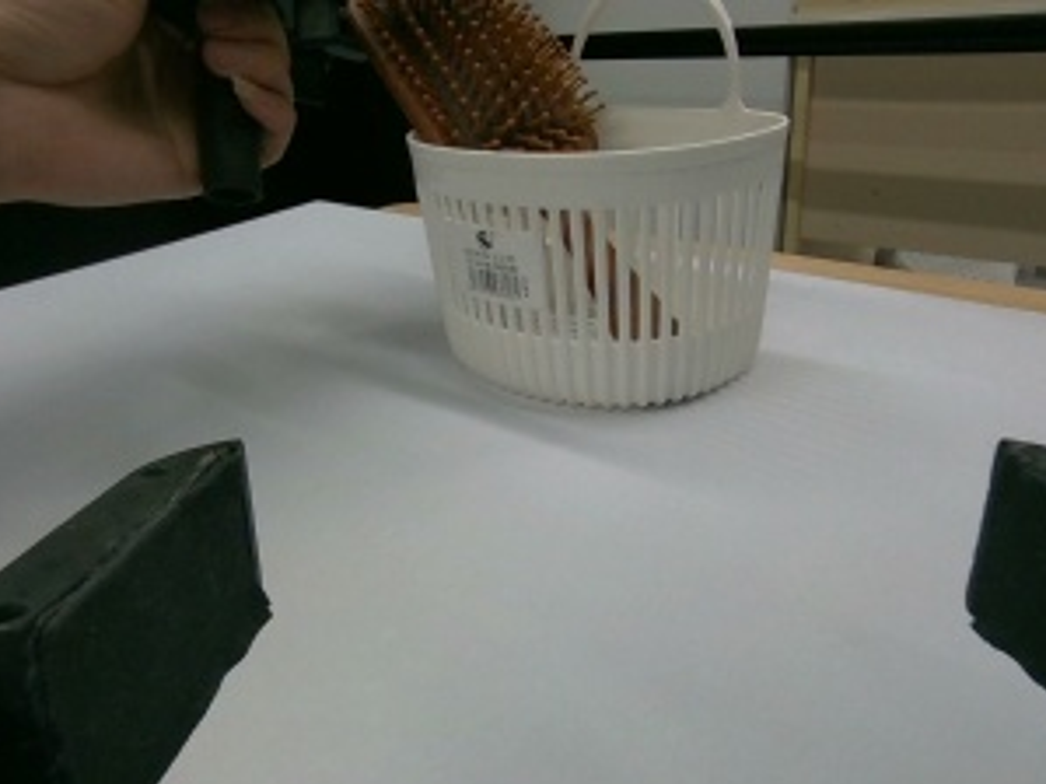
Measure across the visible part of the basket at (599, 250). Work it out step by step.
Actual size ~ 15.0 cm
Opposite edges: (444, 317), (781, 162)
Size in the image = sqrt((781 - 444)**2 + (317 - 162)**2) = 371 px
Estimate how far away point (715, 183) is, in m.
0.265
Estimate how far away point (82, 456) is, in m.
0.305
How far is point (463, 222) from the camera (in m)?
0.294
